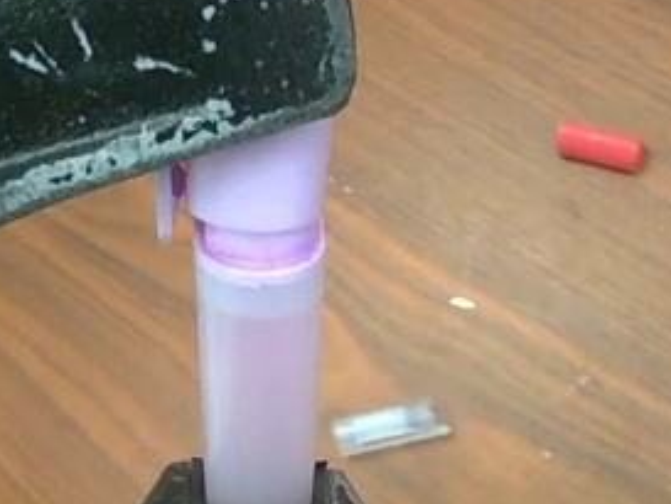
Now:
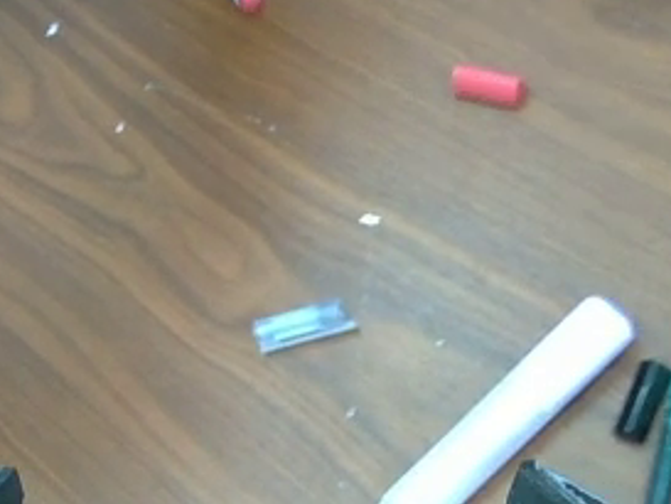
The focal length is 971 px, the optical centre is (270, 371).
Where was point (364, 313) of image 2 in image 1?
[460, 415]
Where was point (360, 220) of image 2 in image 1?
[451, 303]
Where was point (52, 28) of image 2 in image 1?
hidden
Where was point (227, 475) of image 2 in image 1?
out of view
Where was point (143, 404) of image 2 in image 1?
out of view
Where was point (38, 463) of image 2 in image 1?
out of view
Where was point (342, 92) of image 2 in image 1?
[428, 147]
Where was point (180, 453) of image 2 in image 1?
out of view
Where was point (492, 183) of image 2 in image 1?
[607, 263]
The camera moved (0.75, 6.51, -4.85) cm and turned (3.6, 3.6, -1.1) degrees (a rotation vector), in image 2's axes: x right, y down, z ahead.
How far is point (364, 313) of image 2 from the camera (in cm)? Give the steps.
Match in image 1: (460, 415)
Lens distortion: small
Without the rotation = (460, 415) rotated by (-3.6, -3.6, 1.1) degrees = (397, 479)
Shift in y = 479 - 313 = 166 px
Pixels from centre = 479 - 371 = 108 px
Depth = (focal length · move down - pixels from centre · move ahead) / shift = (971 · 6.51 - 108 · (-4.85)) / 166 = (6321.21 - (-523.8)) / 166 = 6845.01 / 166 = 41.2 cm
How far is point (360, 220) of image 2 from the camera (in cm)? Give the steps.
Match in image 1: (451, 303)
Lens distortion: small
Without the rotation = (451, 303) rotated by (-3.6, -3.6, 1.1) degrees = (389, 367)
Shift in y = 367 - 220 = 147 px
Pixels from centre = 367 - 371 = -4 px
Depth = (focal length · move down - pixels from centre · move ahead) / shift = (971 · 6.51 - (-4) · (-4.85)) / 147 = (6321.21 - 19.4) / 147 = 6301.81 / 147 = 42.9 cm
